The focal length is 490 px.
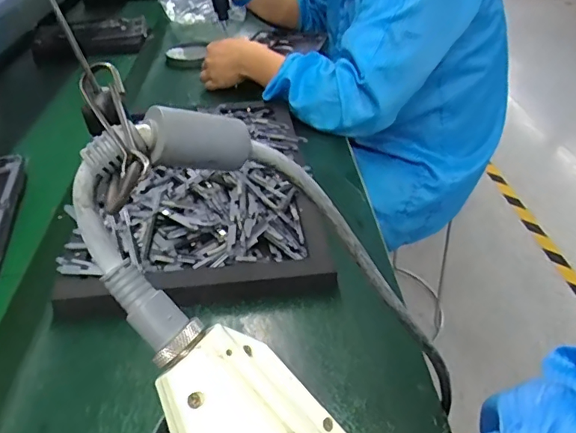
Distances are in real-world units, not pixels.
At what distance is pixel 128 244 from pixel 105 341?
10.6cm

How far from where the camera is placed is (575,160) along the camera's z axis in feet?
8.00

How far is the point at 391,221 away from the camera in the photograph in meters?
0.90

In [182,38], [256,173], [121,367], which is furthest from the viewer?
[182,38]

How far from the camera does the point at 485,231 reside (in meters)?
1.62

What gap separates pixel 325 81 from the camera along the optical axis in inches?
28.75

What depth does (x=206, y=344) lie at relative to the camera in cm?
16.6

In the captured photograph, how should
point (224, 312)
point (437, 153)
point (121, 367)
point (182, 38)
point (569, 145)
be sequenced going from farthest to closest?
1. point (569, 145)
2. point (182, 38)
3. point (437, 153)
4. point (224, 312)
5. point (121, 367)

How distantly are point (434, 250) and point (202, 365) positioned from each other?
1.42m

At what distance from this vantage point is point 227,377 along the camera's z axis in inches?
6.39

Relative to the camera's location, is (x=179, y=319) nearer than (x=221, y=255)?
Yes

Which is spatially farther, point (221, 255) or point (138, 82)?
point (138, 82)

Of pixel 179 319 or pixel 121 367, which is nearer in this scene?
pixel 179 319

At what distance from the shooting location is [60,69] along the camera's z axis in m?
1.13

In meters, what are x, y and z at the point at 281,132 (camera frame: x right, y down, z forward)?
(-0.009, -0.122, 0.702)

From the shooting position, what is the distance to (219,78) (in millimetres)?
853

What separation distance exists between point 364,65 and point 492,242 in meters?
1.10

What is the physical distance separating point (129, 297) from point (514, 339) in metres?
1.42

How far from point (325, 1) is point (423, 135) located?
0.35 metres

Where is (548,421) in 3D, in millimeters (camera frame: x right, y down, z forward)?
(143, 112, 266)

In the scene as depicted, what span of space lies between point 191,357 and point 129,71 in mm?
967

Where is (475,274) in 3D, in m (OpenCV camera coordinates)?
(0.581, 0.180, 1.505)

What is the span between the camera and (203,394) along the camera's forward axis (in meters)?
0.16
